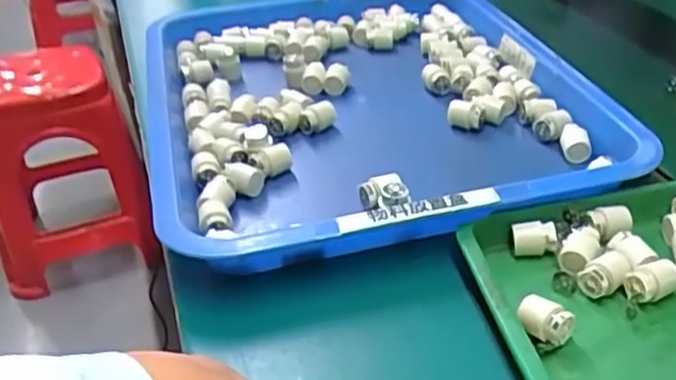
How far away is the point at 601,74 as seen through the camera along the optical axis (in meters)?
1.154

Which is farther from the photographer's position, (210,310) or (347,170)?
(347,170)

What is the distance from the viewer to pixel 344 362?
37.9cm

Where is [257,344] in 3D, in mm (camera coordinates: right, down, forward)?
(-45, 88, 401)

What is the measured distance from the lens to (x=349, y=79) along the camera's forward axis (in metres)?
0.638

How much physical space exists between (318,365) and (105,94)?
1300mm

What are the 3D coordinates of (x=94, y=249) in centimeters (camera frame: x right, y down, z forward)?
(-55.1, 13.6, 164.6)

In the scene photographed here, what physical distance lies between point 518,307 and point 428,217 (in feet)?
0.266

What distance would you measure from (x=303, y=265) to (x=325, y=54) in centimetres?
31.5

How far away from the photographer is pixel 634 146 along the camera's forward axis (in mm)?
472

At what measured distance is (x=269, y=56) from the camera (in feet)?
2.337

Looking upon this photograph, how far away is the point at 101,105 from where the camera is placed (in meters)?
1.548

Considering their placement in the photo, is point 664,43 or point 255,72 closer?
point 255,72

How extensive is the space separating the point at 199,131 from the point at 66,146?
1.319m

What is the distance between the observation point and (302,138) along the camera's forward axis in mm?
564

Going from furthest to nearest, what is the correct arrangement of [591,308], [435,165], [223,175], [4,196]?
[4,196] > [435,165] > [223,175] > [591,308]

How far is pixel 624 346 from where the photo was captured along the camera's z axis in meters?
0.362

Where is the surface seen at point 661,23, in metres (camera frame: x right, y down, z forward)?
(0.519, -0.268, 1.099)

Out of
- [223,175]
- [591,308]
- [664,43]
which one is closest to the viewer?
[591,308]

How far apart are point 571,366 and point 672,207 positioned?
0.154 metres

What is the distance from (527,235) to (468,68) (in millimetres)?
242

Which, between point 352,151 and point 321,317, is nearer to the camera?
point 321,317

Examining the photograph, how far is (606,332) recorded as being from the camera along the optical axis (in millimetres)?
371
